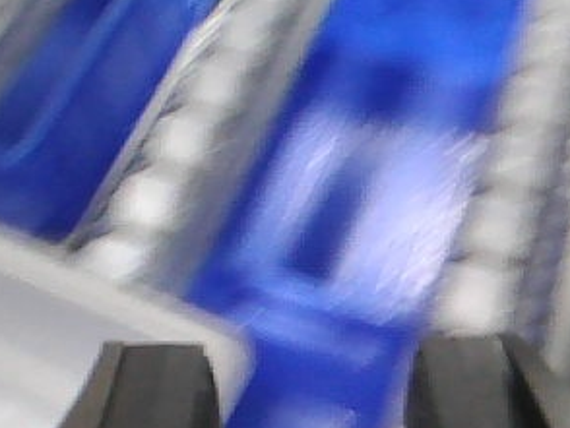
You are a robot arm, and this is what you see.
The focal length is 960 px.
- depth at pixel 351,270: 94.2cm
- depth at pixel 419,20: 99.3cm
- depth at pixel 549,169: 44.4cm
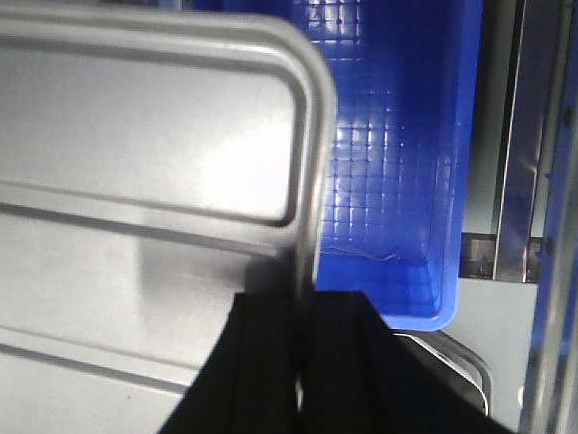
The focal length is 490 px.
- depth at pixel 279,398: 8.0cm
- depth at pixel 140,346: 14.2cm
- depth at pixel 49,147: 12.9cm
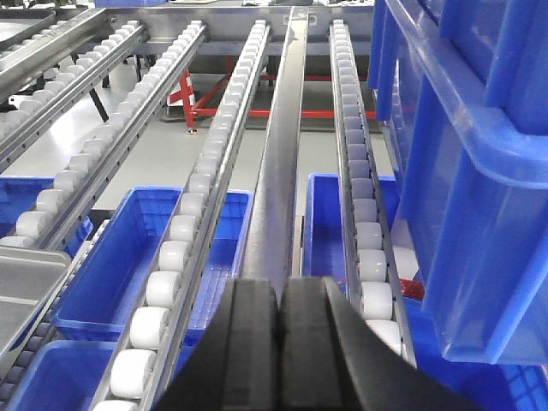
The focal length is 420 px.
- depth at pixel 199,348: 8.4cm
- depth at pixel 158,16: 90.5cm
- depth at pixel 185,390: 7.1cm
